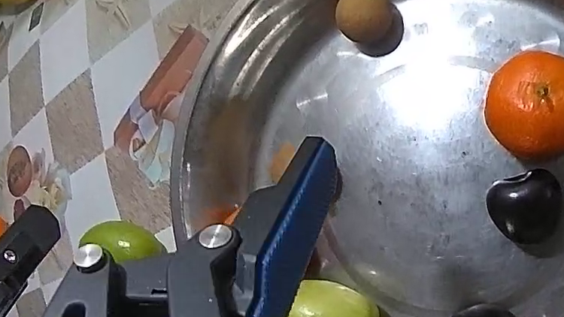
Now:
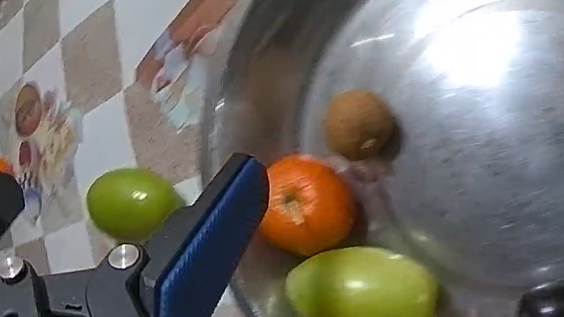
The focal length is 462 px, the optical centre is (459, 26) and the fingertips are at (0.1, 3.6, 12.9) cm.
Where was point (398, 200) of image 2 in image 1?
[342, 239]
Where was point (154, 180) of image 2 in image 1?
[136, 230]
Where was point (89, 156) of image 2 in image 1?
[78, 212]
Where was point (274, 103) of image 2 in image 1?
[231, 160]
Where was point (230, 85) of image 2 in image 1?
[192, 146]
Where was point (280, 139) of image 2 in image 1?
[239, 192]
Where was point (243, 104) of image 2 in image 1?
[205, 162]
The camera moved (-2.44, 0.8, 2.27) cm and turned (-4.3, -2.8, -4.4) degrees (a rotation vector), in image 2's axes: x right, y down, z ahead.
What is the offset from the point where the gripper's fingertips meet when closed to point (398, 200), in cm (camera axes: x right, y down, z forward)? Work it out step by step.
Same point in image 1: (342, 239)
Lens distortion: too large to triangulate
Depth ≈ 16.3 cm
Right of the camera ≈ -2.3 cm
Down from the camera ≈ 6.5 cm
Offset = (right, down, depth) - fingertips = (-2.3, 6.5, 16.3) - (0.1, 3.6, 12.9) = (-2.4, 2.9, 3.4) cm
Between the fingers? no
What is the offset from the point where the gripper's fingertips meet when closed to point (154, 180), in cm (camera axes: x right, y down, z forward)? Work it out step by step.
Same point in image 1: (136, 230)
Lens distortion: too large to triangulate
Depth ≈ 16.5 cm
Right of the camera ≈ -13.6 cm
Down from the camera ≈ 6.9 cm
Offset = (right, down, depth) - fingertips = (-13.6, 6.9, 16.5) - (0.1, 3.6, 12.9) = (-13.7, 3.3, 3.6) cm
Between the fingers? no
